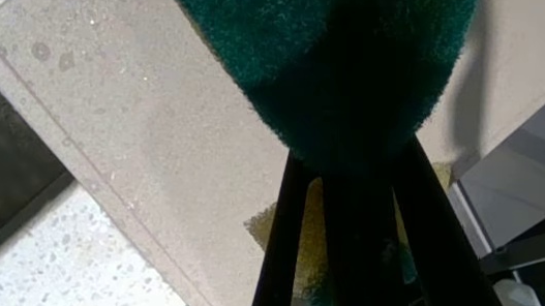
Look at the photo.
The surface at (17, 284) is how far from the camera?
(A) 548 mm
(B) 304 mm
B
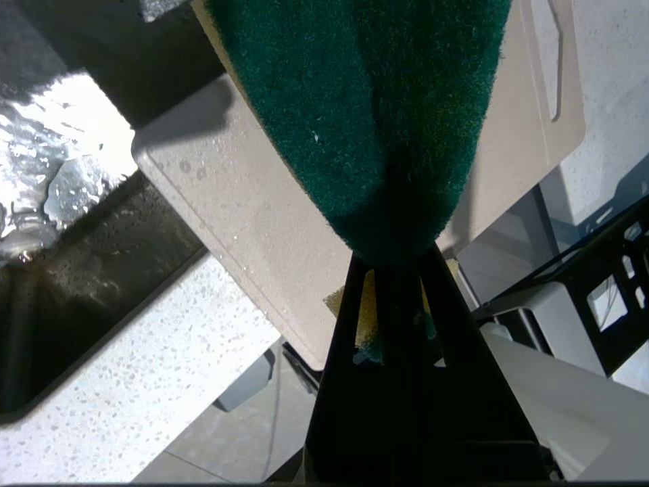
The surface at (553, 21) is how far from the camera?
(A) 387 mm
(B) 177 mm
A
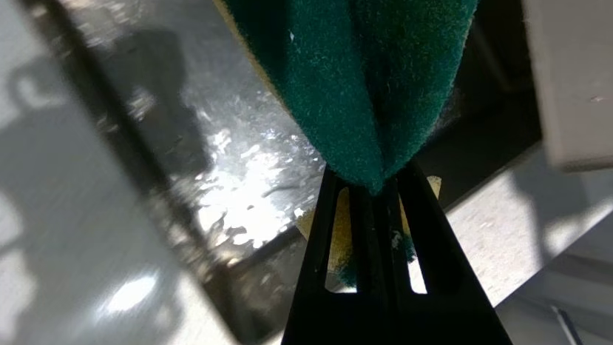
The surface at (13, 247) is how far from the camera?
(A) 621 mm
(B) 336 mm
B
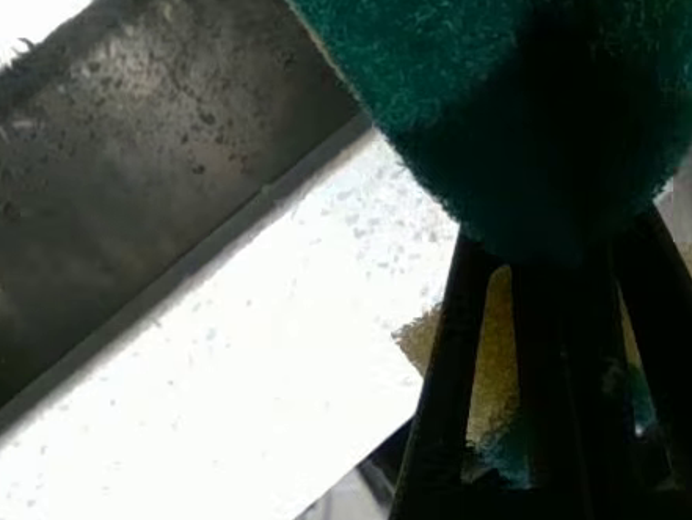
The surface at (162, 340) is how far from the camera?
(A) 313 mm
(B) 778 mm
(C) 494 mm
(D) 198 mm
A
